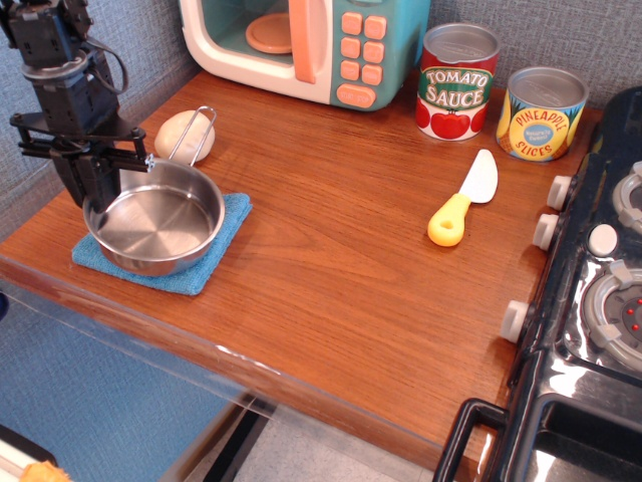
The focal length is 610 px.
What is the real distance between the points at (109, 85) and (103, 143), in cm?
4.1
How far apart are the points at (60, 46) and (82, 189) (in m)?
0.11
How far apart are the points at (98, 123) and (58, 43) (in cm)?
6.1
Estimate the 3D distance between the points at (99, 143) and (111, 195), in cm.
4.6
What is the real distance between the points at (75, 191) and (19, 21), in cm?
12.3
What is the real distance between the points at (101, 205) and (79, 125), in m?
0.07
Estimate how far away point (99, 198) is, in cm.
43.6
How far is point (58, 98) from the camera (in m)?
0.39
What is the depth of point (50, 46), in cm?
37.0
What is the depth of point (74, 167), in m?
0.43
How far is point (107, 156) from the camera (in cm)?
41.9
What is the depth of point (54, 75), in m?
0.37
